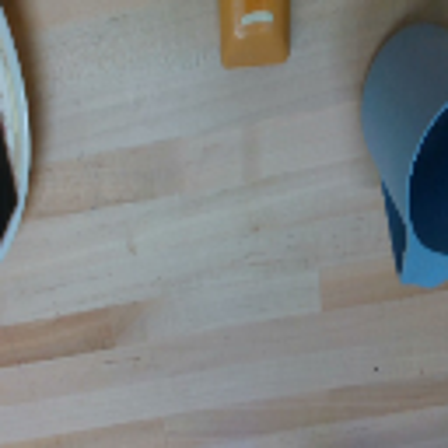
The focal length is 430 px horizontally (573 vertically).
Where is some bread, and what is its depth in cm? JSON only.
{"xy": [257, 33], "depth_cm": 27.2}
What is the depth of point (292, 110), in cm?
32.2
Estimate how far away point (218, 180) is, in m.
0.341
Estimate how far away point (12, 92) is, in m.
0.300
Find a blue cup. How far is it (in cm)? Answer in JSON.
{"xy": [418, 148], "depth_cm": 23.6}
